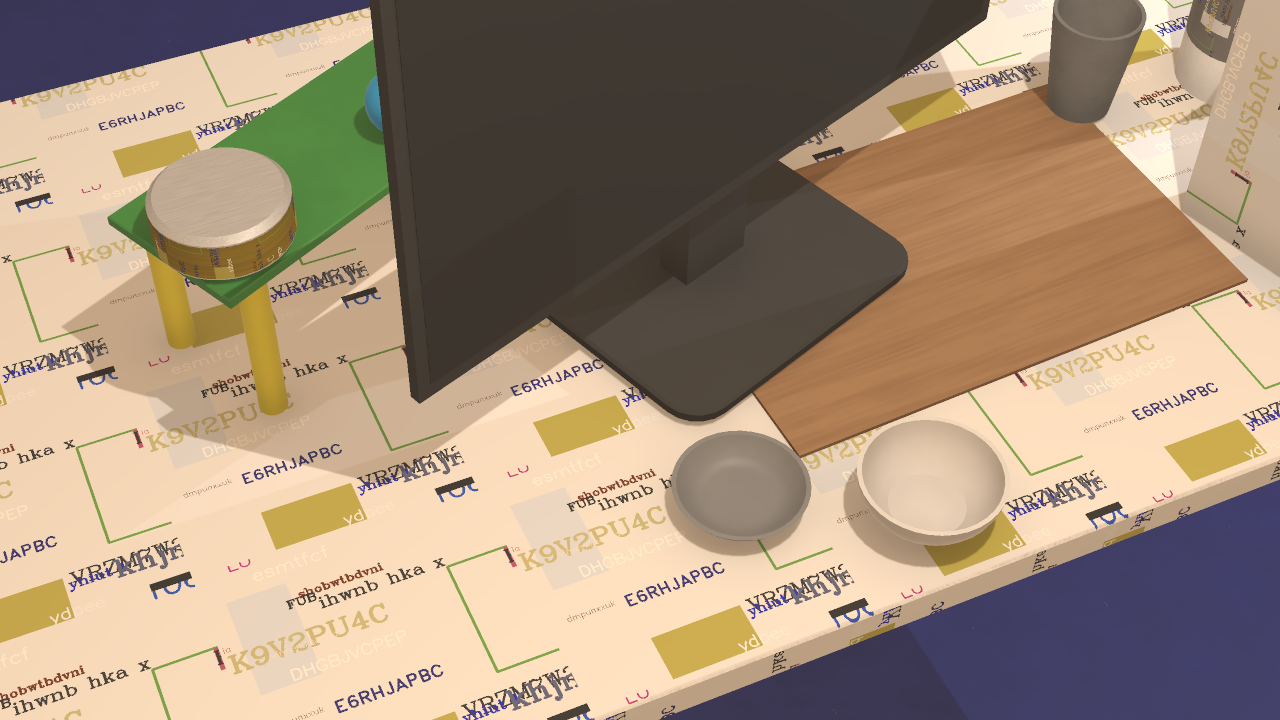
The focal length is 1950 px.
I want the depth gap: how far behind the monitor located at 627,162 is the point at 874,106? Reply in plain English.
=> My estimate is 1.0 feet.
Looking at this photo, is the cup located at 1090,55 or the can located at 221,213 farther from where the picture was taken? Reply in plain English.
=> Farther: the cup
How far is it from the point at 746,610 over to the bowl located at 932,480? Reply in plain English.
=> approx 0.5 feet
the point at 726,348 further from lens than the point at 962,606
=> no
What's the 3D distance the cup located at 1090,55 to the monitor located at 627,162? Reply in plain English.
=> They're about 1.3 feet apart.
Estimate the camera's range to the bowl located at 932,480. Reply in plain English.
=> It's roughly 3.9 feet from the lens.
At what distance from the camera does the point at 746,610 appear? Reply in plain English.
=> 3.7 feet or so.
what is distance of the point at 409,352 to the camera
Reply in plain English.
=> Estimated at 3.6 feet.
